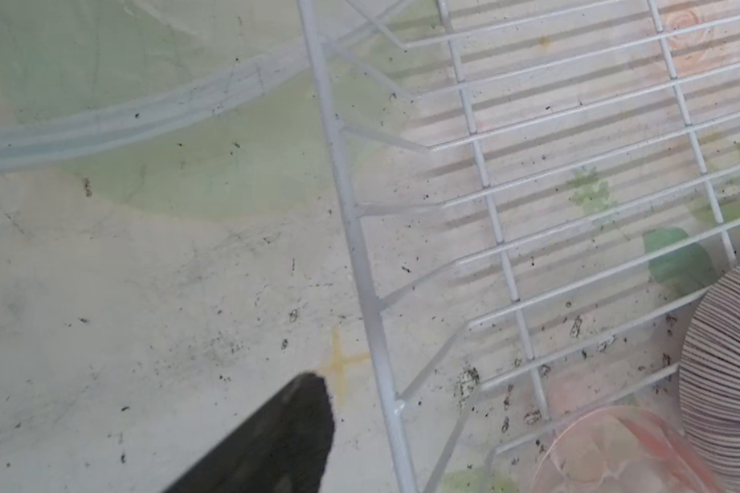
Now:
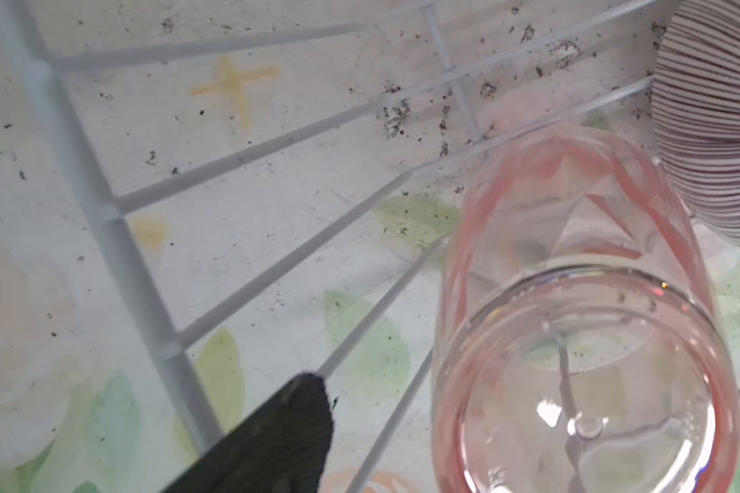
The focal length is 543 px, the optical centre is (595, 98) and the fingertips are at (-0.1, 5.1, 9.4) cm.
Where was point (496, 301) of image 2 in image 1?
out of view
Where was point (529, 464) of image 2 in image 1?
out of view
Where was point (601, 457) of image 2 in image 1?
out of view
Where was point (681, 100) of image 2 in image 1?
[706, 388]
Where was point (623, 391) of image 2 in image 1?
out of view
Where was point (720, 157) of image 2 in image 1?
[739, 436]
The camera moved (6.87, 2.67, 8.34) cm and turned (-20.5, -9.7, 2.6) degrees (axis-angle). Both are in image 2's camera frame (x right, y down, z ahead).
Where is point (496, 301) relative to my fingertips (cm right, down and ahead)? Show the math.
In image 1: out of view, so can't triangulate
Depth by eye ≈ 10.4 cm
Right of the camera ≈ -1.9 cm
Down from the camera ≈ 3.6 cm
Offset = (right, down, depth) − fingertips = (-1.9, 3.6, 10.4) − (-0.1, 5.1, 9.4) = (-1.8, -1.5, 1.0) cm
Would closing now pinch that exact spot? no
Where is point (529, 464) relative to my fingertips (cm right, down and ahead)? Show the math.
In image 1: out of view, so can't triangulate
Depth by eye ≈ 10.7 cm
Right of the camera ≈ -1.3 cm
Down from the camera ≈ 6.8 cm
Offset = (right, down, depth) − fingertips = (-1.3, 6.8, 10.7) − (-0.1, 5.1, 9.4) = (-1.2, 1.7, 1.3) cm
Would closing now pinch that exact spot? no
